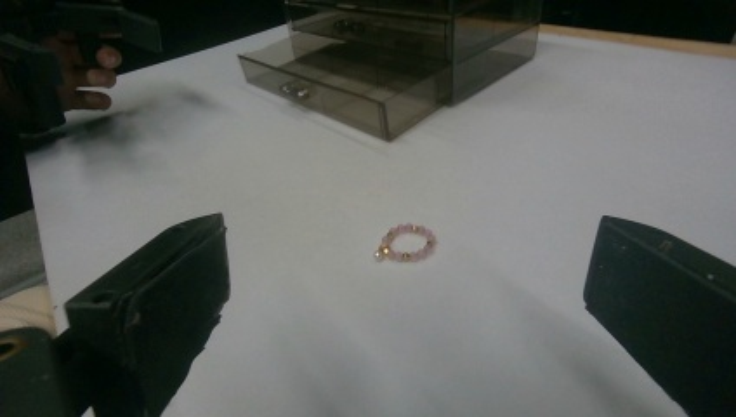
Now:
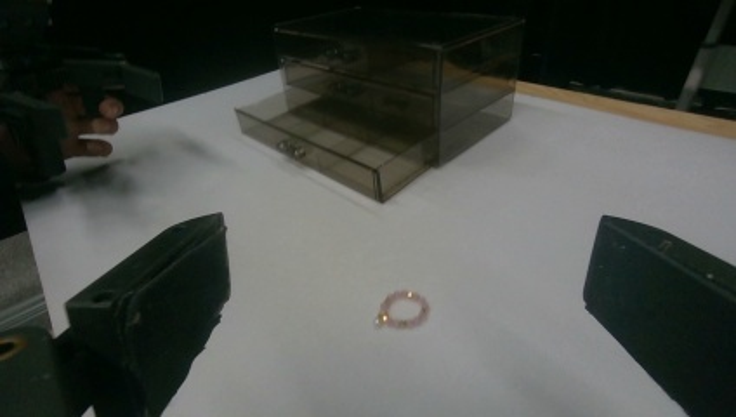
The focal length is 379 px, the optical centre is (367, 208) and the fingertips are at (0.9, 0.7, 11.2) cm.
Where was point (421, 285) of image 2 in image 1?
[427, 219]
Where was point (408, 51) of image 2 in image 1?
out of view
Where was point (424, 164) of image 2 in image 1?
[436, 102]
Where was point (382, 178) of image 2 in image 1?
[389, 113]
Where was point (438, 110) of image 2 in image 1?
[451, 38]
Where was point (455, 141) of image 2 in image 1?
[471, 79]
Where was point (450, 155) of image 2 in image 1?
[465, 94]
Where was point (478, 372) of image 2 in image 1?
[482, 319]
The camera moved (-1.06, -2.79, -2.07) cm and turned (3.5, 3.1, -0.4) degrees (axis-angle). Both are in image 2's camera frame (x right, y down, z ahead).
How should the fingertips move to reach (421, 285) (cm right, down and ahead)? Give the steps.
Match in image 1: (427, 219)
Lens distortion: small
Without the rotation = (427, 219) rotated by (-3.5, -3.1, 0.4) degrees = (406, 242)
Parallax in y = 242 − 285 = -43 px
Pixels from centre = 242 − 208 = 34 px
Depth = (focal length × move down − pixels from centre × move ahead) ÷ parallax = (379 × (-2.79) − 34 × (-2.07)) ÷ (-43) = (-1057.41 − (-70.38)) ÷ (-43) = -987.03 ÷ (-43) = 23.0 cm
Right of the camera = (x − centre x) × depth ÷ focal length = (421 − 367) × 23.0 ÷ 379 = 3.3 cm
Down from the camera = (y − centre y) × depth ÷ focal length = (285 − 208) × 23.0 ÷ 379 = 4.7 cm
From the fingertips = (right, down, depth) − fingertips = (3.3, 4.7, 23.0) − (0.9, 0.7, 11.2) = (2.4, 4.0, 11.8) cm
Between the fingers? no
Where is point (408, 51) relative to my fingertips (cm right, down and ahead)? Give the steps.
Match in image 1: out of view, so can't triangulate
Depth ≈ 30.6 cm
Right of the camera = (x − centre x) × depth ÷ focal length = (408 − 367) × 30.6 ÷ 379 = 3.3 cm
Down from the camera = (y − centre y) × depth ÷ focal length = (51 − 208) × 30.6 ÷ 379 = -12.7 cm
From the fingertips = (right, down, depth) − fingertips = (3.3, -12.7, 30.6) − (0.9, 0.7, 11.2) = (2.4, -13.4, 19.4) cm
Between the fingers? no
